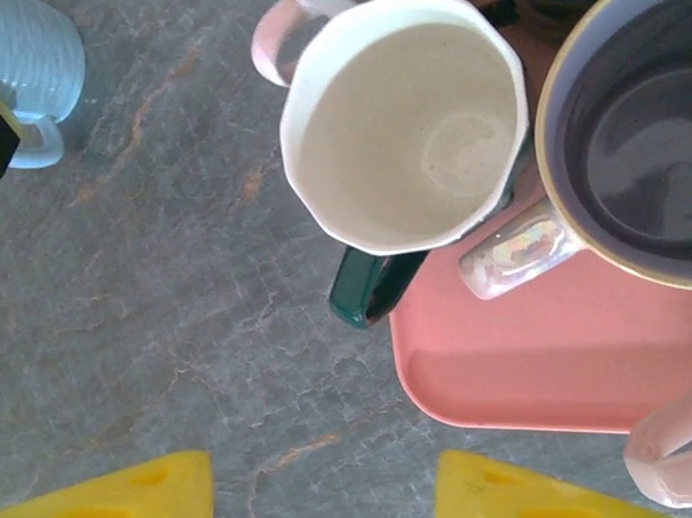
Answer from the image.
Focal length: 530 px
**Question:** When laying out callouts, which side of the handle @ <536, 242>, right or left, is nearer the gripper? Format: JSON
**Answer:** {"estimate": "left"}

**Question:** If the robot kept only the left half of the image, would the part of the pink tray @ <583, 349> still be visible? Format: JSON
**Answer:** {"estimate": "no"}

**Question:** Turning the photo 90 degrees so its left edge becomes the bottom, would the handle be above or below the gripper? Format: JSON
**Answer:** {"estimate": "above"}

